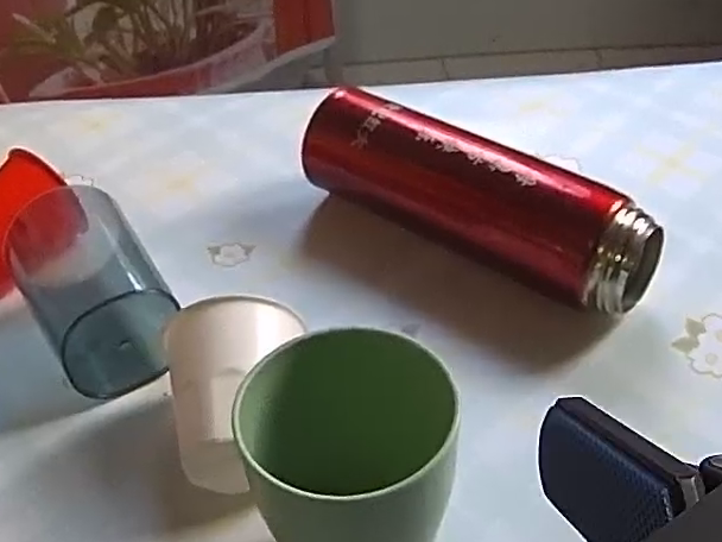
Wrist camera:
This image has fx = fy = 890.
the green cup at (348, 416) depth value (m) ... 0.303
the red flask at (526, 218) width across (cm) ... 5.7
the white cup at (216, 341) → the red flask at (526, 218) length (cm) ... 16.0
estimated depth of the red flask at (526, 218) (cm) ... 40.9
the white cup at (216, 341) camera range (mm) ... 359
